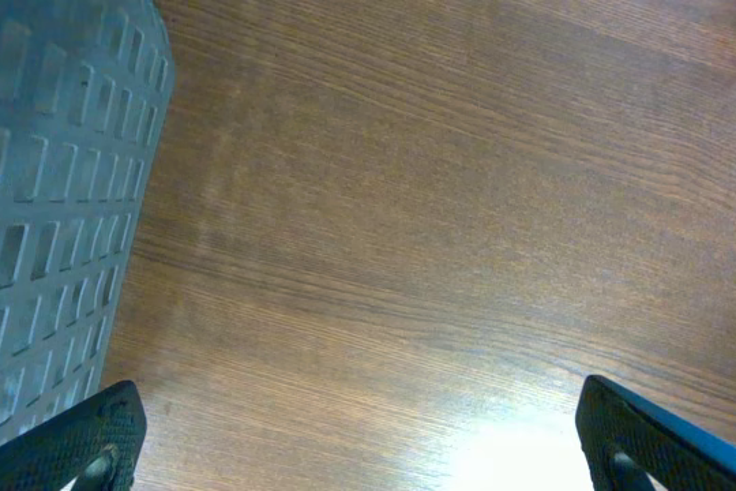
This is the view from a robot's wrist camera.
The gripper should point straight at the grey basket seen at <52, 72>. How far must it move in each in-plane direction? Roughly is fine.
Left 5 inches, up 2 inches.
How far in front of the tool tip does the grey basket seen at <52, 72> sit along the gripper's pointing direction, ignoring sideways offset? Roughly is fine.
5 inches.
